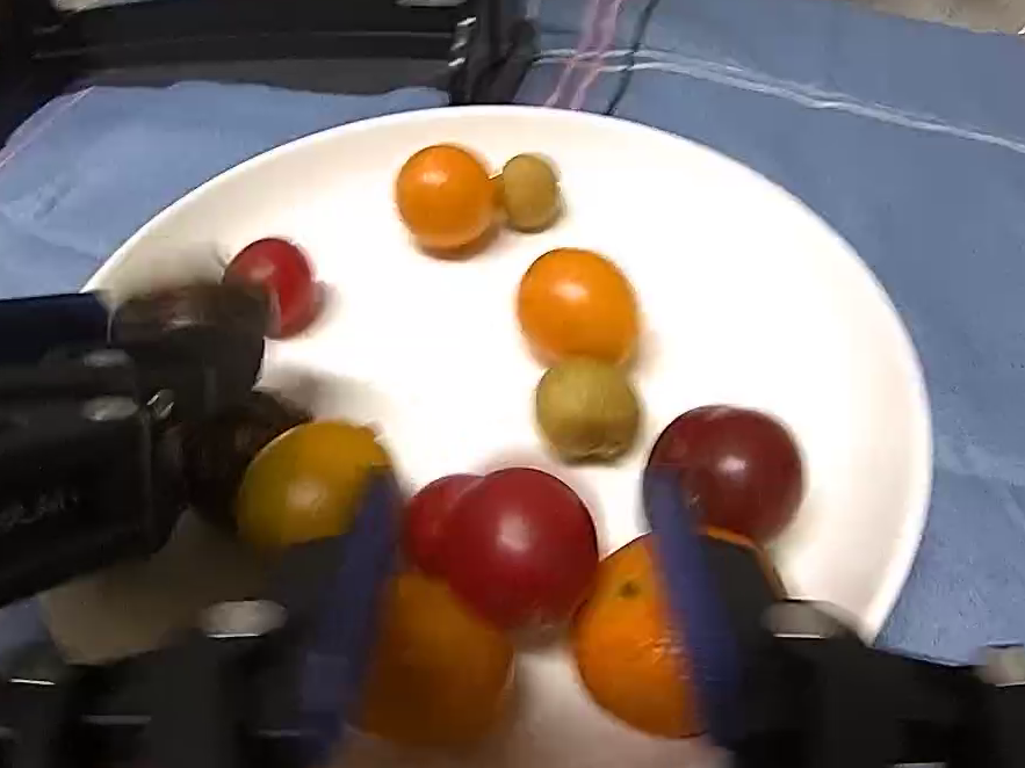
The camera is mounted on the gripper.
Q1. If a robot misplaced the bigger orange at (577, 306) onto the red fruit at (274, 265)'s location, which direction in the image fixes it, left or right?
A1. right

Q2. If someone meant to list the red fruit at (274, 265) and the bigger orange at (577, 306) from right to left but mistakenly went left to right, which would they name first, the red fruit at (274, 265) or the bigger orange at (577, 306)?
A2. the red fruit

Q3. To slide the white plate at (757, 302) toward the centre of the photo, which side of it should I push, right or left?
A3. right

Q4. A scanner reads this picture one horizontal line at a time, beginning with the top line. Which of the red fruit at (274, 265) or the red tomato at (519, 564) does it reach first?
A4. the red fruit

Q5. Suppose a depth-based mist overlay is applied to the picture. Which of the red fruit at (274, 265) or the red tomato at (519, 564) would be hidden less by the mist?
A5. the red tomato

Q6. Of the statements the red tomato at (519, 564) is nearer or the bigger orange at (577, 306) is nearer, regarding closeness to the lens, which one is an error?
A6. the bigger orange is nearer

